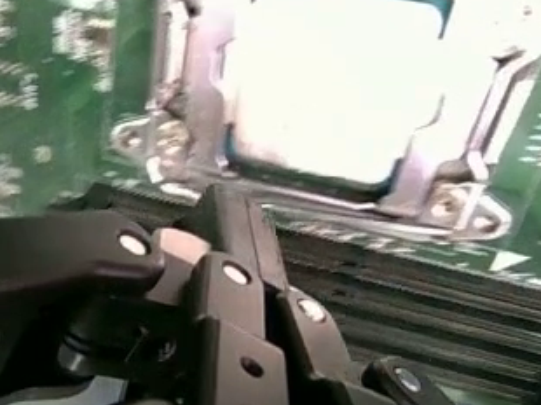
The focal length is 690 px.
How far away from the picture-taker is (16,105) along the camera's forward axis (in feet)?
0.613

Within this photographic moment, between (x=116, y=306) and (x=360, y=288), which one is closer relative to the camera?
(x=116, y=306)

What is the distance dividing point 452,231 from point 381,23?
57mm

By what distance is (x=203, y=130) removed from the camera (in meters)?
0.175

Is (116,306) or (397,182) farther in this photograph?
(397,182)

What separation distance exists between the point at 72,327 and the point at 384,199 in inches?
3.75

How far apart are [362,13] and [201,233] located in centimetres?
5.8

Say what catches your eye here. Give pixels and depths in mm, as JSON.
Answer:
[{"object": "socket", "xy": [161, 51], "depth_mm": 168}, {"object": "cpu", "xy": [334, 75], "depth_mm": 163}]

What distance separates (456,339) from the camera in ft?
0.659

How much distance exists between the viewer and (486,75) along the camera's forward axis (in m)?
0.161

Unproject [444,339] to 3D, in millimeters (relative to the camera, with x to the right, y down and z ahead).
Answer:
(49, 39, 202)

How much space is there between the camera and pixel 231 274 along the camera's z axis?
122 millimetres

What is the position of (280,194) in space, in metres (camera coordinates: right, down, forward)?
(0.002, -0.002, 0.182)

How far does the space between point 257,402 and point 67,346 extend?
0.037 meters

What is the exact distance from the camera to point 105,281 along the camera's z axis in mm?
104

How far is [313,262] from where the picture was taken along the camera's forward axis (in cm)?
19.6

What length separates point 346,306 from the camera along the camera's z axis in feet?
0.659

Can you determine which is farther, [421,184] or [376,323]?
[376,323]
